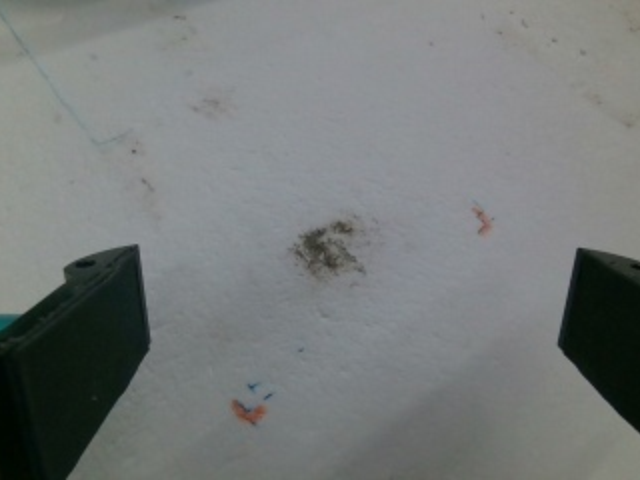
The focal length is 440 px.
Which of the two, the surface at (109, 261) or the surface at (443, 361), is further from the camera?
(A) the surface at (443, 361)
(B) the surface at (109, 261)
(A)
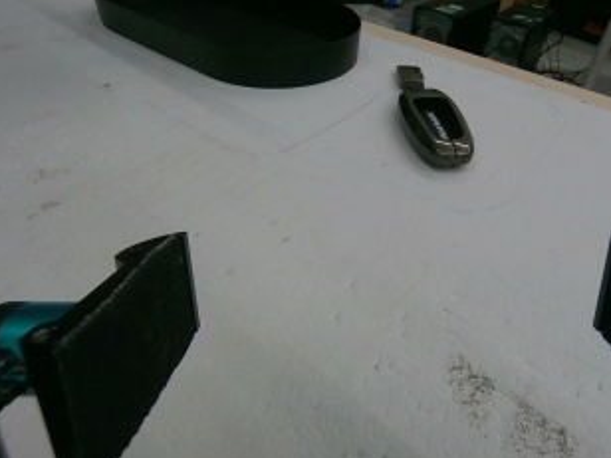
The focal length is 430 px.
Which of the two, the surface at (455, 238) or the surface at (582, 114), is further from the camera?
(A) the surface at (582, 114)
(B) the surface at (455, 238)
(A)
